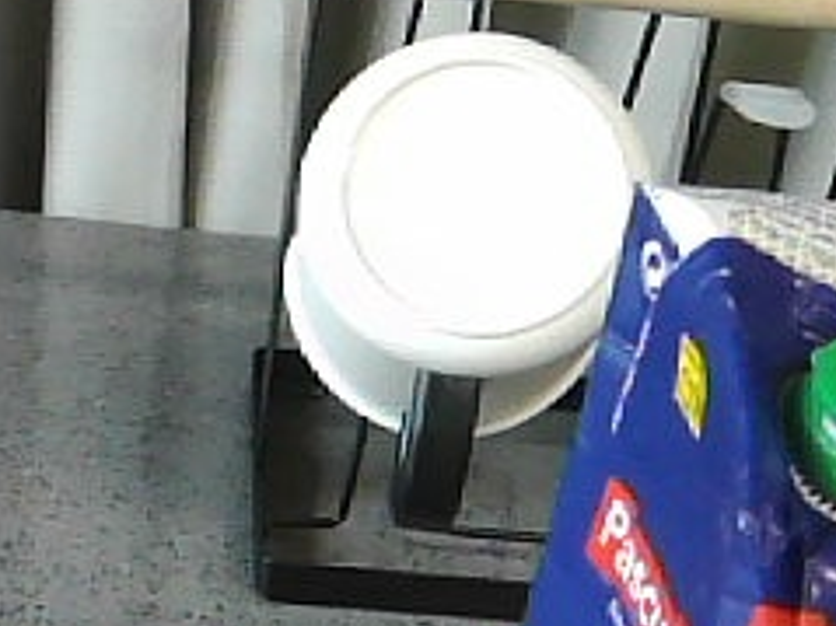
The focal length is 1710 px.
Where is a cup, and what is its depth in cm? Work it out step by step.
Position in the image: (473, 166)
Edges: (396, 427), (513, 35)
Apparent span = √((513 - 396)² + (427 - 35)²) = 409 px
True span ≈ 10.7 cm
Distance = focal length · true span / apparent span = 1710 · 10.7 / 409 = 44.7 cm
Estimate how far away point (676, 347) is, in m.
0.252
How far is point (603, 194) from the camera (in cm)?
41.3
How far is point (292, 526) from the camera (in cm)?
51.8
